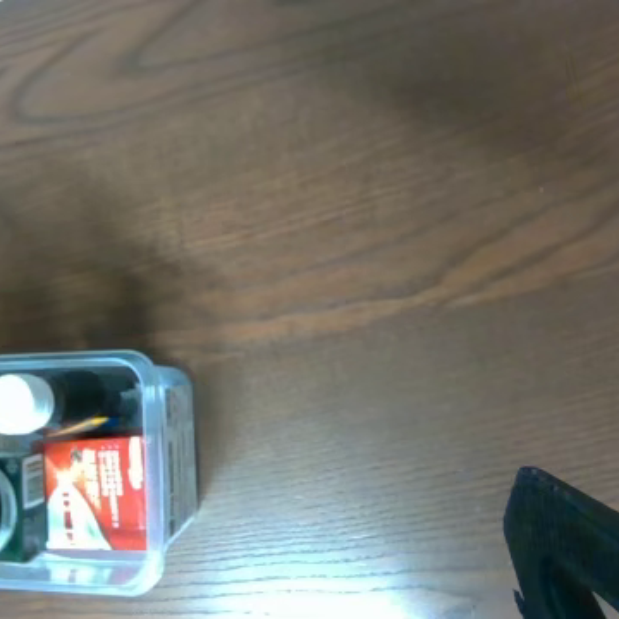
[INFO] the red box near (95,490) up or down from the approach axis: down
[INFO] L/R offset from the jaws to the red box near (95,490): 8 cm left
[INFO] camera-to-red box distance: 34 cm
